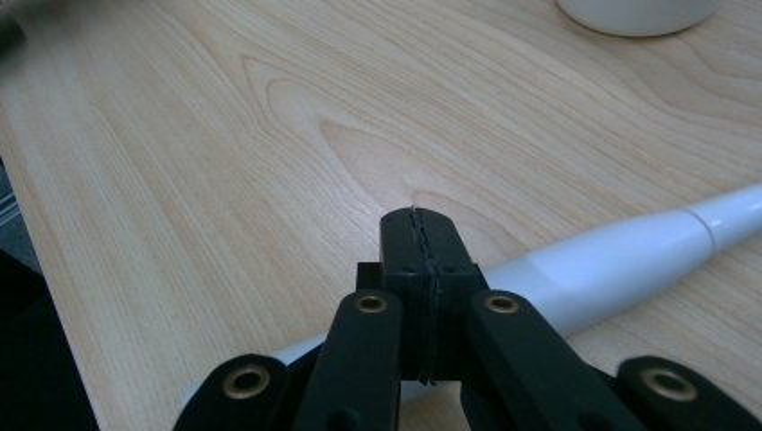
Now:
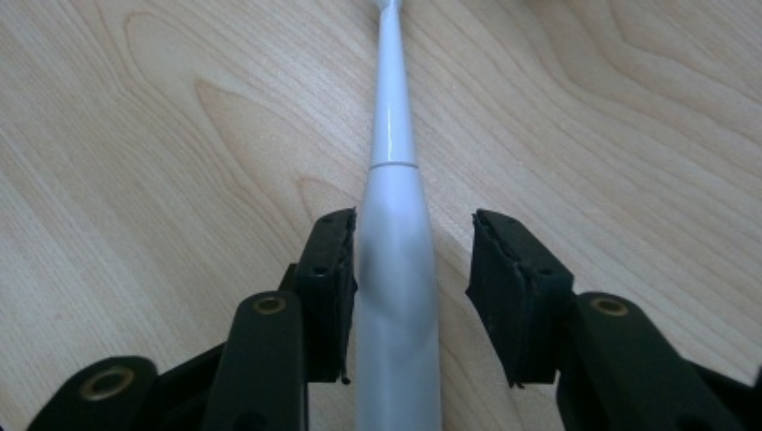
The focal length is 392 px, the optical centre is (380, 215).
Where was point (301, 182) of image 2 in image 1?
[415, 195]
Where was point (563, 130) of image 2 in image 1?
[671, 143]
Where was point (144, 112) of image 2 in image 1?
[276, 146]
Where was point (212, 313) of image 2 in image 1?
[325, 315]
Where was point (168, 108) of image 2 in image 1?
[296, 142]
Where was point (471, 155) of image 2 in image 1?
[581, 167]
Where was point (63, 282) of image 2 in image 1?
[185, 285]
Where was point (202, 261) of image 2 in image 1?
[317, 265]
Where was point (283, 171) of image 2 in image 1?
[397, 186]
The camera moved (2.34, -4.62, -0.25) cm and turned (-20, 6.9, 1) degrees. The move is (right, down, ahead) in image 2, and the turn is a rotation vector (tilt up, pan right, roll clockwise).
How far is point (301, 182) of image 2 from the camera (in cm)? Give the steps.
Same point in image 1: (415, 195)
Lens distortion: small
Without the rotation = (415, 195) rotated by (20, -6.9, -1) degrees = (366, 49)
Parallax in y = 49 - 182 = -133 px
Pixels from centre = 49 - 215 = -166 px
Depth = (focal length × move down - pixels from centre × move ahead) / parallax = (392 × (-4.62) - (-166) × (-0.25)) / (-133) = (-1811.04 - 41.5) / (-133) = -1852.54 / (-133) = 13.9 cm
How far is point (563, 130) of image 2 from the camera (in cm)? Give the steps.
Same point in image 1: (671, 143)
Lens distortion: small
Without the rotation = (671, 143) rotated by (20, -6.9, -1) degrees = (633, -7)
Parallax in y = -7 - 130 = -137 px
Pixels from centre = -7 - 215 = -222 px
Depth = (focal length × move down - pixels from centre × move ahead) / parallax = (392 × (-4.62) - (-222) × (-0.25)) / (-137) = (-1811.04 - 55.5) / (-137) = -1866.54 / (-137) = 13.6 cm
